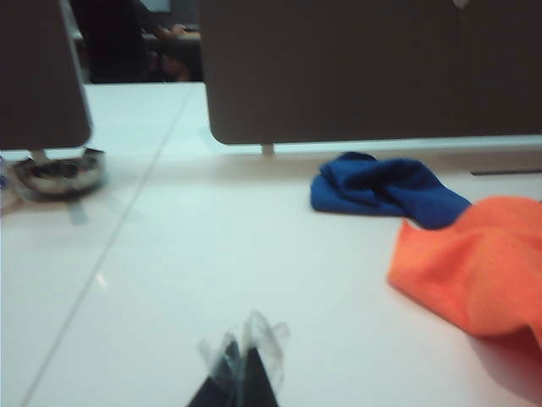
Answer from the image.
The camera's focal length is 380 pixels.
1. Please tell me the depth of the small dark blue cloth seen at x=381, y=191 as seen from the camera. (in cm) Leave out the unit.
51.3
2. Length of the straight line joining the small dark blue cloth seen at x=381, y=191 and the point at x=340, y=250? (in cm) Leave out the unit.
12.8
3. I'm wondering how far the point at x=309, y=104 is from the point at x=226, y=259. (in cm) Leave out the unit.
35.7
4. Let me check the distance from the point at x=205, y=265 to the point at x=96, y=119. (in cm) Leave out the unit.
67.9
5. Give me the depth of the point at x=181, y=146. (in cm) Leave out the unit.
74.9
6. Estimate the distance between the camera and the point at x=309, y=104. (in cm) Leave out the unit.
66.3
